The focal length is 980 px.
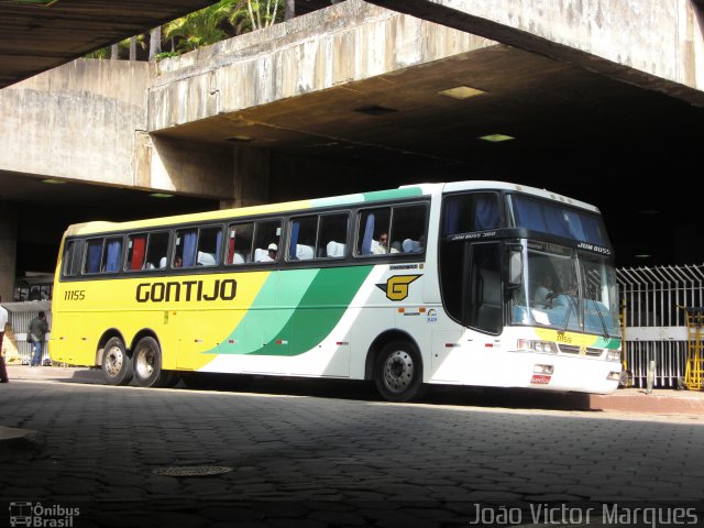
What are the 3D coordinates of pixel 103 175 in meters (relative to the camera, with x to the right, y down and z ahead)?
(-6.32, -2.26, 24.88)

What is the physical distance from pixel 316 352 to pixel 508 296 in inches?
165

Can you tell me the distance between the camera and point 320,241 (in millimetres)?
17844

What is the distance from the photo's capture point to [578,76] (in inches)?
732

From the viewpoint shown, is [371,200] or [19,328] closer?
[371,200]

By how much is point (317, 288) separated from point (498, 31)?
6436 millimetres

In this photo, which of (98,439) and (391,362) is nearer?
(98,439)

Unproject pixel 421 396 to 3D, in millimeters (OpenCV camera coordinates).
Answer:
(1138, 2160, 15914)

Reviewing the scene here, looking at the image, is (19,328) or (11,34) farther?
(19,328)

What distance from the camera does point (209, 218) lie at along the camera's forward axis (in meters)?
20.1

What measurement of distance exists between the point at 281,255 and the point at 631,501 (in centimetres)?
1270

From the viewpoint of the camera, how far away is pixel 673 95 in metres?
16.9

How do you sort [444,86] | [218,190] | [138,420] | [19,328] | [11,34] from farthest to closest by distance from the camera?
[19,328] > [218,190] > [444,86] > [138,420] > [11,34]

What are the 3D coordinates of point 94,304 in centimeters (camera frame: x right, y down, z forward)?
(-591, 92, 2236)

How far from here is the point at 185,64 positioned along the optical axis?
81.7ft

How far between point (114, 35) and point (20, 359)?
27.0m

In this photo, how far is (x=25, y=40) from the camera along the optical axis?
9273 millimetres

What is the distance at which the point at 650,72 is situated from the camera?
50.5ft

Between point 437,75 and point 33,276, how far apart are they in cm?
5469

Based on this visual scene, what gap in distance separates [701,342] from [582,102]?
5.68 meters

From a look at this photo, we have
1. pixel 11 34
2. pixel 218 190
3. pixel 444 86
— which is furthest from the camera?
pixel 218 190

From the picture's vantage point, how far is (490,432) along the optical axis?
1063 centimetres

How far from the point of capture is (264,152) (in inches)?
1088
